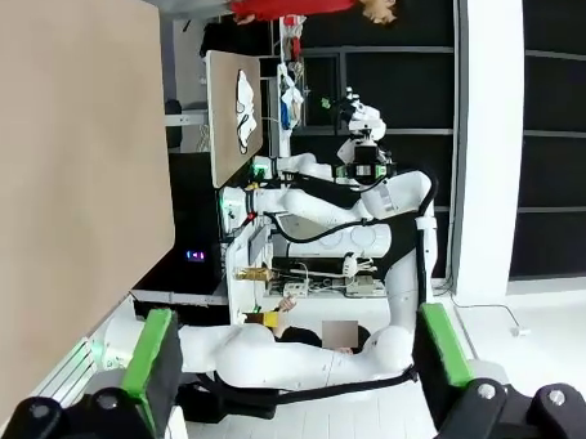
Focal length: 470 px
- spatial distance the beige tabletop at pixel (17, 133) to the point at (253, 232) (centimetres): 188.3
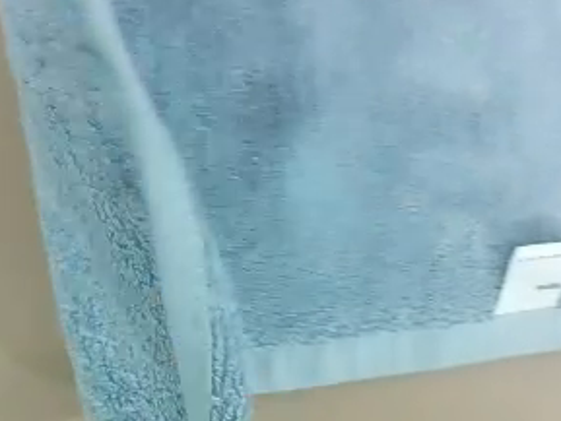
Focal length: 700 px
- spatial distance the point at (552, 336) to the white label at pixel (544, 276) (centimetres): 2.9
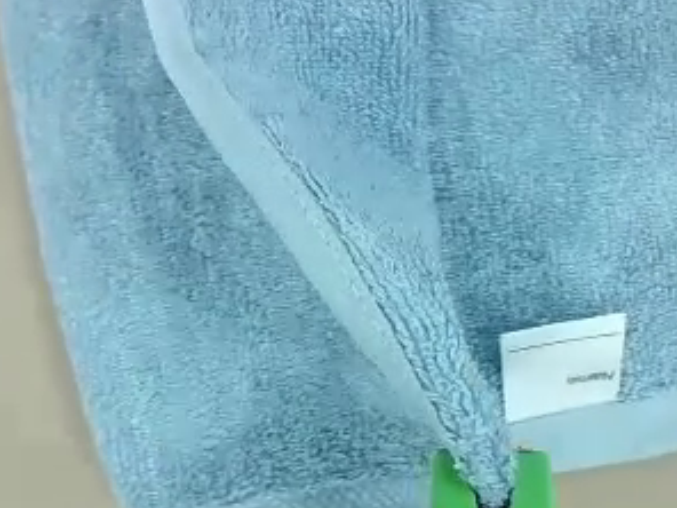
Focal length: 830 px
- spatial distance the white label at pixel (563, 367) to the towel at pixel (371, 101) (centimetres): 8.4
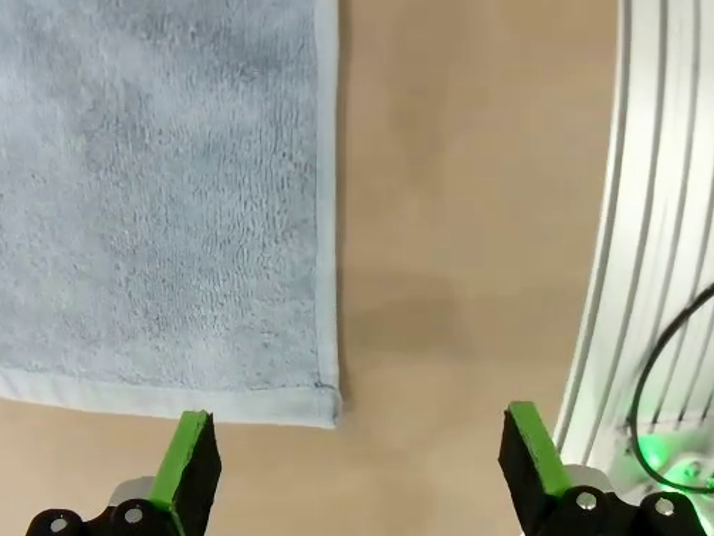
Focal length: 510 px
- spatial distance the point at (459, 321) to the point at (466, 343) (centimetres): 1.1
